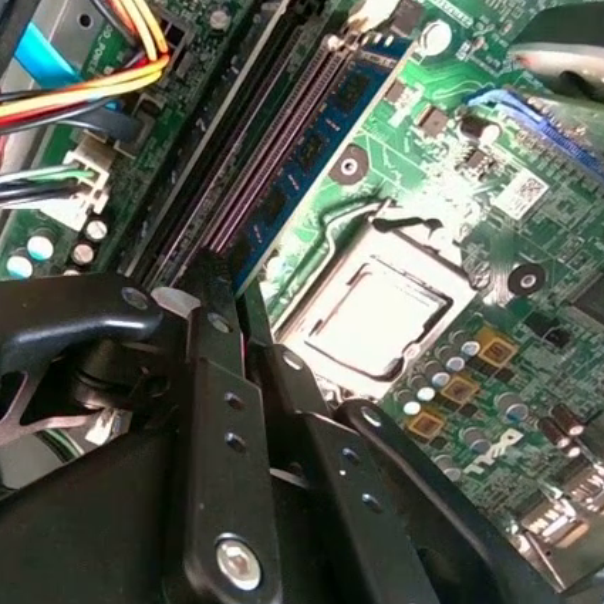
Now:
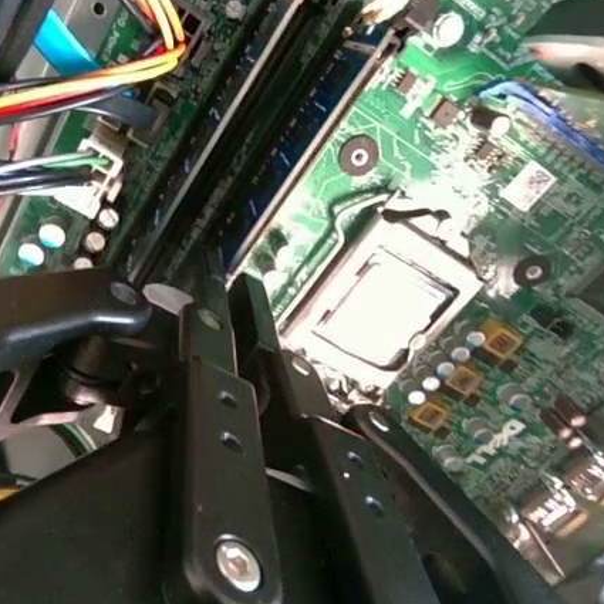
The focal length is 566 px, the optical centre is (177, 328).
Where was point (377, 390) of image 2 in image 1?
[372, 399]
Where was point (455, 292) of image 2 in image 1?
[449, 300]
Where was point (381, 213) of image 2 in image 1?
[372, 223]
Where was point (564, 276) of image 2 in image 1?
[560, 284]
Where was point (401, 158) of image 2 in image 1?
[391, 167]
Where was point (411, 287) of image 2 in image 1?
[404, 296]
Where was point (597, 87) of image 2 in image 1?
[585, 95]
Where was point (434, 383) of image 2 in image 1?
[429, 393]
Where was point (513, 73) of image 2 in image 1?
[502, 81]
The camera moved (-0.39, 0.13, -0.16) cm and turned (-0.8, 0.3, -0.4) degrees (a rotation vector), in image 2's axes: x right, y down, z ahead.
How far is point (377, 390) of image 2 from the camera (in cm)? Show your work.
In image 1: (372, 399)
Lens distortion: small
Without the rotation = (372, 399) rotated by (0.8, -0.3, 0.4) degrees = (368, 392)
Parallax in x = 368 - 377 = -9 px, too small to triangulate
Depth ≈ 20.5 cm
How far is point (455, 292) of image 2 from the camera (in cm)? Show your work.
In image 1: (449, 300)
Lens distortion: small
Without the rotation = (449, 300) rotated by (0.8, -0.3, 0.4) degrees = (446, 294)
Parallax in x = 446 - 455 = -9 px, too small to triangulate
Depth ≈ 18.5 cm
